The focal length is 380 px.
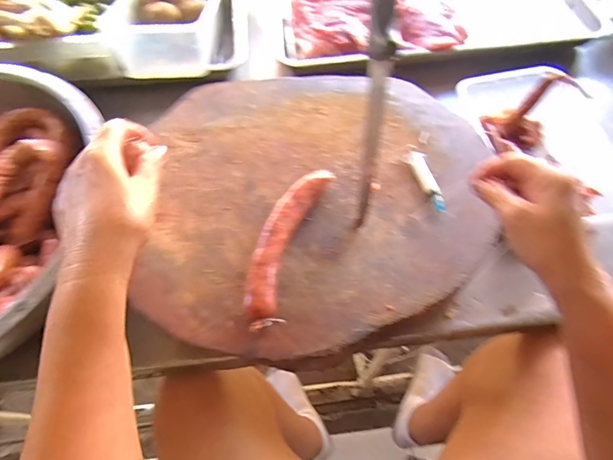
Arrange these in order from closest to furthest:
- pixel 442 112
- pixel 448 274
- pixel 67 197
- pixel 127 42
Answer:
pixel 67 197 < pixel 448 274 < pixel 442 112 < pixel 127 42

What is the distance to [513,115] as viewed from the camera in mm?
585

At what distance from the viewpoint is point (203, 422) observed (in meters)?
0.437

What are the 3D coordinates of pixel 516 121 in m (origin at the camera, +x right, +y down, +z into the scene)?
(0.323, -0.166, 0.591)

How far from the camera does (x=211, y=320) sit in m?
0.377

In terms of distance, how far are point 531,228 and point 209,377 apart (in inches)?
15.04

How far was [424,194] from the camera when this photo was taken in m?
0.443

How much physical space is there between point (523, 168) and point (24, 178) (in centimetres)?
58.2

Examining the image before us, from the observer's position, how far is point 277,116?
518mm

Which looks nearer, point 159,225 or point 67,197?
point 67,197

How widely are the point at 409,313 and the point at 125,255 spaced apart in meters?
0.264

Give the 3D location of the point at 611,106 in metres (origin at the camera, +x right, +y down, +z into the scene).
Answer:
(0.483, -0.195, 0.610)

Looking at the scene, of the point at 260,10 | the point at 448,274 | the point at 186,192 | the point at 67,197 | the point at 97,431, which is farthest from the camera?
the point at 260,10

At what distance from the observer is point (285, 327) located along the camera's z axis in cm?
37.1

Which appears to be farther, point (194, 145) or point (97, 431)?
point (194, 145)

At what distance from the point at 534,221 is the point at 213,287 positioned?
0.295 meters

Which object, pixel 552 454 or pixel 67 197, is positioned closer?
pixel 67 197

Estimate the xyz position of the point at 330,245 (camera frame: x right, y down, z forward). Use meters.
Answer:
(0.026, 0.017, 0.416)

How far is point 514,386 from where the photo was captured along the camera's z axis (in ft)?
1.540

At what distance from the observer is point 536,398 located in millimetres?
436

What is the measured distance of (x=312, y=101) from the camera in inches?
20.83

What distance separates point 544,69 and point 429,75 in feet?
0.648

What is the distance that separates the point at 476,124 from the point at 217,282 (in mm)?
399
